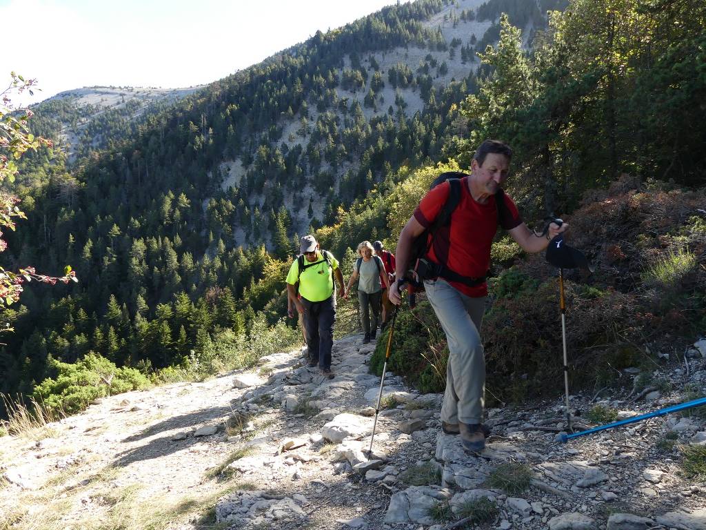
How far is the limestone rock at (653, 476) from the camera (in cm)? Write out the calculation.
Endpoints: (642, 474), (664, 474)
Actual span ≈ 12.3 cm
Span in the image = 664 − 642 = 22 px
Focal length ≈ 450 px
Distance from the camera = focal length × actual span ÷ span in the image = 450 × 12.3 ÷ 22 = 251.6 cm
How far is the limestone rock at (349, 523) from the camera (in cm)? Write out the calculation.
Endpoints: (337, 523), (365, 520)
Actual span ≈ 17.6 cm
Span in the image = √((365 − 337)² + (523 − 520)²) = 28 px
Distance from the camera = focal length × actual span ÷ span in the image = 450 × 17.6 ÷ 28 = 282.9 cm
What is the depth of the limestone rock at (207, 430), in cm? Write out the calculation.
Endpoints: (194, 433), (217, 430)
Actual span ≈ 30.1 cm
Span in the image = √((217 − 194)² + (433 − 430)²) = 23 px
Distance from the camera = focal length × actual span ÷ span in the image = 450 × 30.1 ÷ 23 = 588.9 cm
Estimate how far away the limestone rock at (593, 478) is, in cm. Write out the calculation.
Endpoints: (575, 485), (605, 473)
Actual span ≈ 18.6 cm
Span in the image = √((605 − 575)² + (485 − 473)²) = 32 px
Distance from the camera = focal length × actual span ÷ span in the image = 450 × 18.6 ÷ 32 = 261.6 cm
